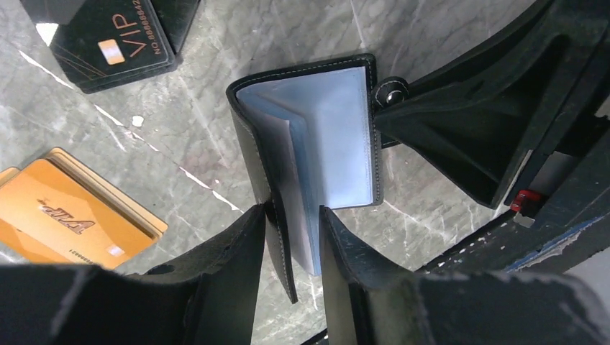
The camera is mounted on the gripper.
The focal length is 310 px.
> Tell me the distance from the viewpoint to the orange-gold card at 67,223.
About 0.203 m.
> Camera-to-spot at 80,157 range?
About 0.190 m.
> Could you check if the black VIP card at 114,39 is closer to the camera than 0.11 m?
No.
> Give the depth of the spot at 452,251 relative to the camera.
About 0.284 m.
